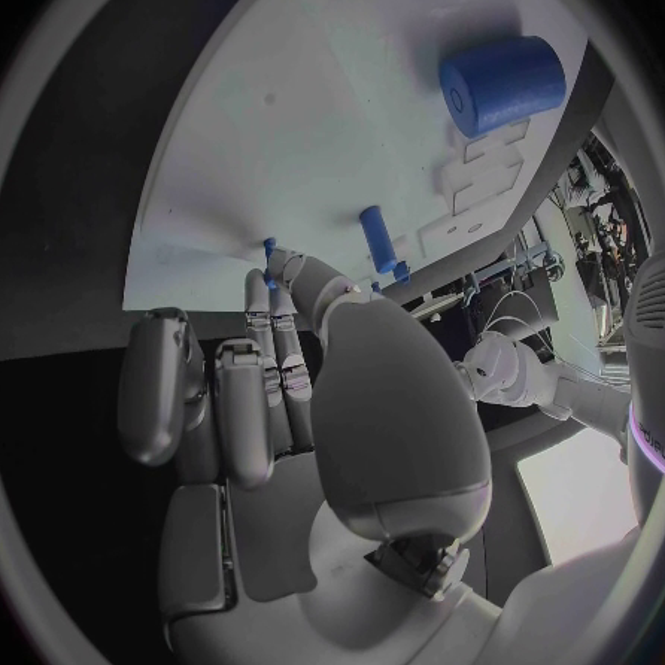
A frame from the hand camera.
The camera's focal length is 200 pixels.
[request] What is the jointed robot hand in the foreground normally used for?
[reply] Gripping and handling objects
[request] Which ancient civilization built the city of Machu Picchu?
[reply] Machu Picchu was built by the Inca civilization.
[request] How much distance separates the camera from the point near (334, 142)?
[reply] The distance between the lens and the point near (334, 142) is 79 millimeters.
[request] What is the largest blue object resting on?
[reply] The largest blue object is resting on the white table.
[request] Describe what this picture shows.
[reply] A grey robot hand with jointed fingers reaches over a white table and pinches a small blue object, with other blue items on the table and a robot arm and equipment in the background.
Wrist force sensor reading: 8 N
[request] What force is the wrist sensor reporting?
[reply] The wrist sensor is reporting a force of 8 N.
